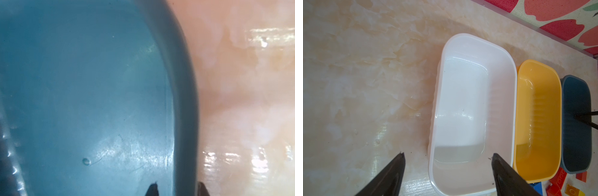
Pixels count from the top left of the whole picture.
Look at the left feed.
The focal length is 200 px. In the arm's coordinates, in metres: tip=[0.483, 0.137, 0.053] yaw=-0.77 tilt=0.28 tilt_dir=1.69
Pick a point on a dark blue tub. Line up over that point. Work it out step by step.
Dark blue tub: at (71, 64)
Where the gripper would land: (185, 150)
Offset right in the image: about -0.069 m
Offset up in the image: about 0.049 m
Image right, in the arm's axes = (cos(yaw), sin(yaw)) = (cos(-0.77), sin(-0.77)) = (0.718, -0.696)
Image up, in the arm's axes = (-sin(yaw), cos(yaw)) = (0.696, 0.718)
Move = offset right * image right + offset up * image up = -0.069 * (0.718, -0.696) + 0.049 * (0.696, 0.718) = (-0.015, 0.083) m
Goal = tip + move = (0.483, 0.137) + (-0.015, 0.083) = (0.468, 0.220) m
Distance to move = sqrt((-0.015)^2 + 0.083^2) = 0.084 m
Lined up already (within 0.02 m)? 0.084 >= 0.02, so no
